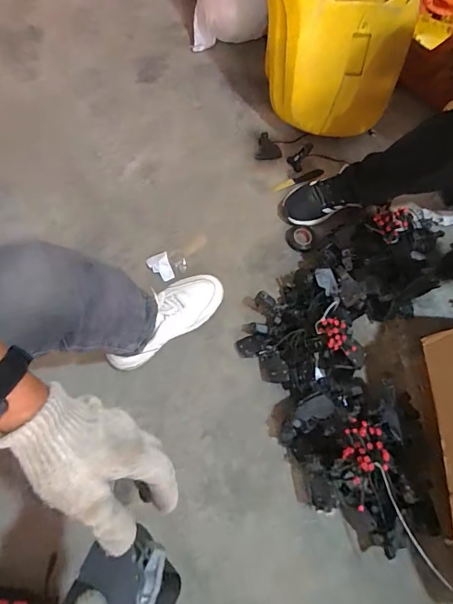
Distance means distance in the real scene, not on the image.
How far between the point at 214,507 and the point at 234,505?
0.115ft

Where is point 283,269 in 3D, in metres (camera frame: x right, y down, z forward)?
(0.130, -0.087, 0.964)

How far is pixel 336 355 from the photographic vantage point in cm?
89.1

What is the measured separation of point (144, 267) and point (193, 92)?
0.570 metres

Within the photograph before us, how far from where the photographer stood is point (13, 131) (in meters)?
1.006

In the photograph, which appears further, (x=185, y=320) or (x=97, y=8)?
(x=97, y=8)

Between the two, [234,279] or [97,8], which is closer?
[234,279]

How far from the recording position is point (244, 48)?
119.0 centimetres

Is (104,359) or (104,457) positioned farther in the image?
(104,359)

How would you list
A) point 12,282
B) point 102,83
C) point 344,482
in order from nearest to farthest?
1. point 12,282
2. point 344,482
3. point 102,83

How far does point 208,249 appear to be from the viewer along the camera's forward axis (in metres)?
0.956

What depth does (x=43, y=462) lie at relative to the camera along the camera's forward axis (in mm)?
350

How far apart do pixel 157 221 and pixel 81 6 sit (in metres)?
0.840

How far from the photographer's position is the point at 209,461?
0.844 meters

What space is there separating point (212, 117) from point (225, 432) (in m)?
0.778

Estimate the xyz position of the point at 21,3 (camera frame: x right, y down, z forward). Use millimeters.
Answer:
(-665, -956, 1145)

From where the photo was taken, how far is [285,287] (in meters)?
0.932

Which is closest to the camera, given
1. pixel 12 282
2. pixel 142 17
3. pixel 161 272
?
pixel 12 282

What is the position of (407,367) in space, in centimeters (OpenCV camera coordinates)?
(36.6, 11.6, 89.6)

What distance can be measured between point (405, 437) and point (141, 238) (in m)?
0.650

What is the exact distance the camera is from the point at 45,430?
1.140 feet

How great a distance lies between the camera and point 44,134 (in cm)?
100.8

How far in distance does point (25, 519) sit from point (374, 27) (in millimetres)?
1210
